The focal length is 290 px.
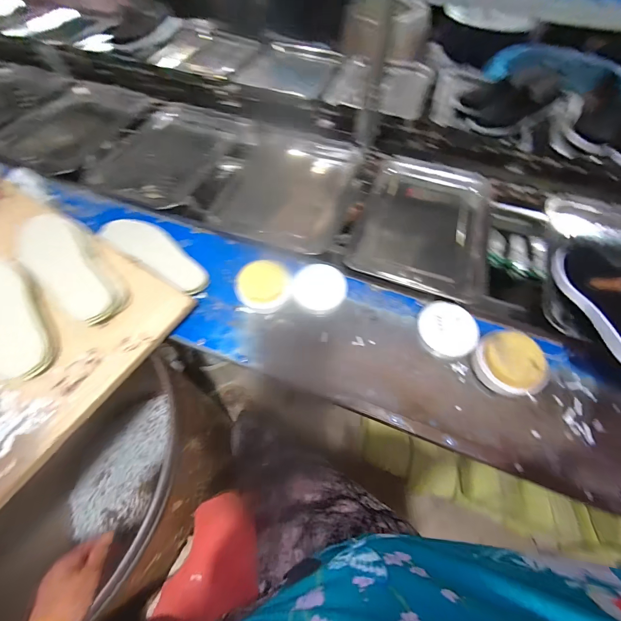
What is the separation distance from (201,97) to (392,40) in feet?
3.02

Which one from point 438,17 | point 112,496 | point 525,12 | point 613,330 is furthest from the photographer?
point 438,17

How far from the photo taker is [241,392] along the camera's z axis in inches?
39.86

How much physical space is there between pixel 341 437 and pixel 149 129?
1.06m

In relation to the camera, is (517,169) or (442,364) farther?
(517,169)

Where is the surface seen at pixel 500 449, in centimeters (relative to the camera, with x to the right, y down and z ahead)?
(29.5, 21.5, 45.1)

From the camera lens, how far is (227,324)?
546 mm

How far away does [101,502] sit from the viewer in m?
0.87

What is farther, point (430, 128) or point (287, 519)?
point (430, 128)

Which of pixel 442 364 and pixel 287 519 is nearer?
pixel 287 519

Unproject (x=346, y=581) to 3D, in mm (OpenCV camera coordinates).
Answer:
(30, 223, 238)

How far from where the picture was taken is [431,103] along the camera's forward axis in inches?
34.48

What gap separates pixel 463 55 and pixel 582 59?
0.50 m

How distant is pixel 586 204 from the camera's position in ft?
2.13

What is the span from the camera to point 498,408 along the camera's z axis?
1.575 feet

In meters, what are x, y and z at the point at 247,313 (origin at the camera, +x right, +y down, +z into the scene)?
(-0.119, 0.005, 0.551)

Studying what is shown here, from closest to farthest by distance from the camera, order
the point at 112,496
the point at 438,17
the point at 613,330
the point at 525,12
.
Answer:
1. the point at 613,330
2. the point at 112,496
3. the point at 525,12
4. the point at 438,17

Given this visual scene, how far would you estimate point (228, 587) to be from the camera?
435 millimetres

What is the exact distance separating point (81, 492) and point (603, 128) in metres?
1.85

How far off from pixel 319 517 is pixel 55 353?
468 millimetres

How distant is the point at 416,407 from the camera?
476 mm

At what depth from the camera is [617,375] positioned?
494 millimetres

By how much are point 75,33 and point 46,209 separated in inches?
38.45
